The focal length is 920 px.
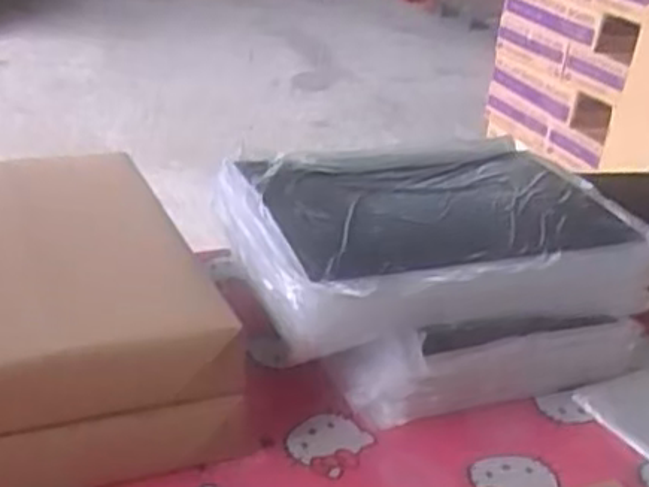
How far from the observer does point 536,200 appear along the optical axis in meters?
1.077

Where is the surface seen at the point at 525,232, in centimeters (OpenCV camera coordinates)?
(22.7, -1.3, 103.3)

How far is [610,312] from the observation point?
3.208 ft

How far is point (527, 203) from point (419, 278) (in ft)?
0.813

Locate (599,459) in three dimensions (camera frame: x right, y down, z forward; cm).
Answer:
(25.6, 20.1, 85.9)

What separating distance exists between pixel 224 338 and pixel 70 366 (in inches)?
4.81

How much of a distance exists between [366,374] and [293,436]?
0.089 m

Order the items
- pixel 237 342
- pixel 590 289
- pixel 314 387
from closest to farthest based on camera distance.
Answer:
pixel 237 342 < pixel 314 387 < pixel 590 289

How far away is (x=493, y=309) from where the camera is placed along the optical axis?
0.927m

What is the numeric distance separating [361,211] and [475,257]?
13.0 centimetres

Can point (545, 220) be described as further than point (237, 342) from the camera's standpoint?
Yes

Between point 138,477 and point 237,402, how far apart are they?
4.04 inches

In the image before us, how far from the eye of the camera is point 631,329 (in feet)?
3.269

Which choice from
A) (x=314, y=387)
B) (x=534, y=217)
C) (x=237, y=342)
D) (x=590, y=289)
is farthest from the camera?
(x=534, y=217)

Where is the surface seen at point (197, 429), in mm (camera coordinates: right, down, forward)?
(-106, 156, 767)

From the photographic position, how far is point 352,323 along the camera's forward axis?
0.851 meters

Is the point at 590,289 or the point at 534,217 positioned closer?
the point at 590,289

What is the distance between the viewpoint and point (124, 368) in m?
0.704

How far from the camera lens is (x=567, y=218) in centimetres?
105.5

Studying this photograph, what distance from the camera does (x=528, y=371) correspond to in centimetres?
92.0

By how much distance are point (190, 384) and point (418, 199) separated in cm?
39.1

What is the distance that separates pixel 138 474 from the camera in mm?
762

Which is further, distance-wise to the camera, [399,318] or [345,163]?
[345,163]
